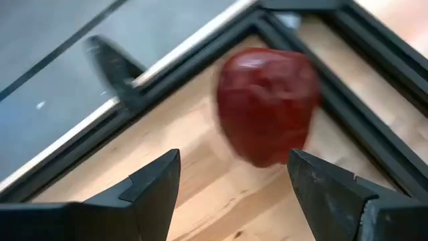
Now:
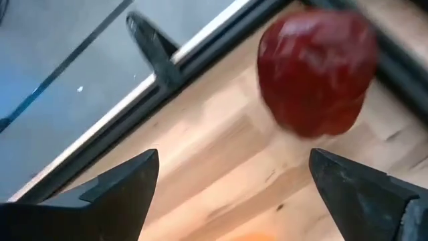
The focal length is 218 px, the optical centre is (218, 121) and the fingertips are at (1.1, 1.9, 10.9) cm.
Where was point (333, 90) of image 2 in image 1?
[283, 122]
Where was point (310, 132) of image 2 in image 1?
[264, 160]
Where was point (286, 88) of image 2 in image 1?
[241, 118]
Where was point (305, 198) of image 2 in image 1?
[261, 226]
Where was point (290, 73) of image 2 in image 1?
[245, 103]
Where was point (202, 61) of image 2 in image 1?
[165, 87]
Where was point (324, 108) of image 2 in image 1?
[275, 138]
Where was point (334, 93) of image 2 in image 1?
[284, 124]
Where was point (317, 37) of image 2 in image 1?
[268, 73]
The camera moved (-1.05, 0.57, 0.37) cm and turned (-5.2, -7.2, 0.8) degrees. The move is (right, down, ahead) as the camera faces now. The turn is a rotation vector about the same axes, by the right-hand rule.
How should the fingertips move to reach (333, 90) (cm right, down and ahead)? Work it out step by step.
Same point in image 1: (283, 122)
Lens distortion: small
Without the rotation = (283, 122) rotated by (5.2, 7.2, -0.8) degrees = (314, 101)
Parallax in x = 314 - 333 = -19 px
Pixels from centre = 314 - 218 = 96 px
Depth = (focal length × move right - pixels from centre × move ahead) / parallax = (218 × (-1.05) - 96 × 0.37) / (-19) = (-228.9 - 35.52) / (-19) = -264.42 / (-19) = 13.9 cm
Right of the camera = (x - centre x) × depth / focal length = (333 - 218) × 13.9 / 218 = 7.3 cm
Down from the camera = (y - centre y) × depth / focal length = (90 - 121) × 13.9 / 218 = -2.0 cm
Offset = (right, down, depth) - fingertips = (7.3, -2.0, 13.9) - (1.1, 1.9, 10.9) = (6.2, -3.9, 3.0) cm
Is that point where the fingertips would close? no
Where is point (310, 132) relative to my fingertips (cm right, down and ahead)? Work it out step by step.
Same point in image 1: (264, 160)
Lens distortion: small
Without the rotation = (264, 160) rotated by (5.2, 7.2, -0.8) degrees = (293, 140)
Parallax in x = 293 - 310 = -17 px
Pixels from centre = 293 - 218 = 75 px
Depth = (focal length × move right - pixels from centre × move ahead) / parallax = (218 × (-1.05) - 75 × 0.37) / (-17) = (-228.9 - 27.75) / (-17) = -256.65 / (-17) = 15.1 cm
Right of the camera = (x - centre x) × depth / focal length = (310 - 218) × 15.1 / 218 = 6.4 cm
Down from the camera = (y - centre y) × depth / focal length = (132 - 121) × 15.1 / 218 = 0.8 cm
Offset = (right, down, depth) - fingertips = (6.4, 0.8, 15.1) - (1.1, 1.9, 10.9) = (5.3, -1.1, 4.2) cm
Is that point where the fingertips would close? no
